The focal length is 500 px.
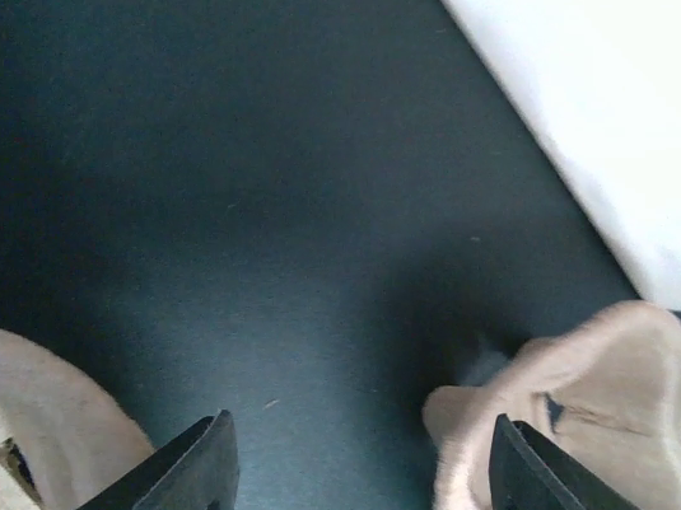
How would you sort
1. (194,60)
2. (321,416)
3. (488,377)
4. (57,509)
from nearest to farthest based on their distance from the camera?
(57,509), (194,60), (321,416), (488,377)

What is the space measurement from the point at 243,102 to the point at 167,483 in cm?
10.4

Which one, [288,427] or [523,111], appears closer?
[288,427]

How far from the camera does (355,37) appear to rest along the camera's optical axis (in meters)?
0.151

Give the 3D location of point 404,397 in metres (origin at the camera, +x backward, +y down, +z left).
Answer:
(-0.167, 0.048, -0.022)

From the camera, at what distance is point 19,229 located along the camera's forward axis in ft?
0.401

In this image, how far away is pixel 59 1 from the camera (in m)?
0.122

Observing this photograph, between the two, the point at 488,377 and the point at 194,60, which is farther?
the point at 488,377

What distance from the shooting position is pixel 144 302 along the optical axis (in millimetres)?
134

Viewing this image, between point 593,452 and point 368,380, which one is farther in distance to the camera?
point 593,452

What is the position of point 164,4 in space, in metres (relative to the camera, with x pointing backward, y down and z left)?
(-0.131, -0.064, 0.045)

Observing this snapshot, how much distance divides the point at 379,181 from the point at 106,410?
0.323 feet

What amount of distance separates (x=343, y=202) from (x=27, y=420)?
0.316 feet

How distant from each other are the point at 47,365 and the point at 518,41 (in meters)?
0.154

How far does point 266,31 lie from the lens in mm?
141

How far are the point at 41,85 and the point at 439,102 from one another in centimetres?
11.2

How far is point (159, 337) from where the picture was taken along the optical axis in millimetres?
136

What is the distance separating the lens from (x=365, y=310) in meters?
0.159

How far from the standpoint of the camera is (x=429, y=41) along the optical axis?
0.161 meters

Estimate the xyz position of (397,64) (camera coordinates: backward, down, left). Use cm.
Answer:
(-15.7, -6.0, -1.8)

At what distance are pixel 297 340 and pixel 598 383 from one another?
0.109 m

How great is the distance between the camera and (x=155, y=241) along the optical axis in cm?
13.4

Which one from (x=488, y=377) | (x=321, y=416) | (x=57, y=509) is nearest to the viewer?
(x=57, y=509)
